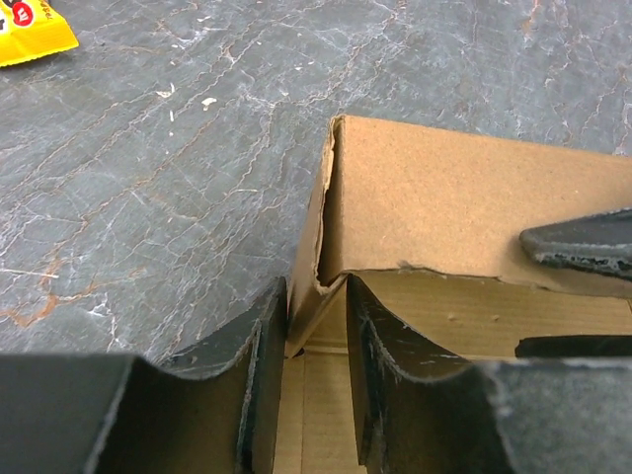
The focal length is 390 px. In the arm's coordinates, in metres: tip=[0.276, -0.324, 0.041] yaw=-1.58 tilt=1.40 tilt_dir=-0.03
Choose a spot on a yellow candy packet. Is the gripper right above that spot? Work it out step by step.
Yellow candy packet: pixel (34, 32)
Going straight down, the gripper lands at: (316, 288)
Offset right in the picture ≈ -0.147 m
Offset up in the picture ≈ 0.136 m
Picture right, in the arm's axes = (cos(yaw), sin(yaw)) = (cos(-1.58), sin(-1.58)) = (-0.009, -1.000)
Picture up, in the arm's axes = (-sin(yaw), cos(yaw)) = (1.000, -0.009)
Move = offset right · picture right + offset up · picture up = -0.147 · (-0.009, -1.000) + 0.136 · (1.000, -0.009) = (0.137, 0.146) m
New position = tip + move = (0.276, -0.324) + (0.137, 0.146) = (0.413, -0.178) m
Length of the move = √(0.137² + 0.146²) = 0.200 m
Lined up (within 0.02 m)? 0.200 ≥ 0.02, so no
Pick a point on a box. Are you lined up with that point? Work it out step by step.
Box: pixel (420, 209)
Going straight down, the gripper lands at: (316, 288)
Offset right in the picture ≈ 0.020 m
Offset up in the picture ≈ -0.002 m
Picture right, in the arm's axes = (cos(yaw), sin(yaw)) = (cos(-1.58), sin(-1.58)) = (-0.009, -1.000)
Picture up, in the arm's axes = (-sin(yaw), cos(yaw)) = (1.000, -0.009)
Move = offset right · picture right + offset up · picture up = 0.020 · (-0.009, -1.000) + (-0.002) · (1.000, -0.009) = (-0.002, -0.020) m
New position = tip + move = (0.276, -0.324) + (-0.002, -0.020) = (0.274, -0.344) m
Length of the move = √((-0.002)² + (-0.020)²) = 0.02010 m
Lined up (within 0.02 m)? 0.02010 ≥ 0.02, so no
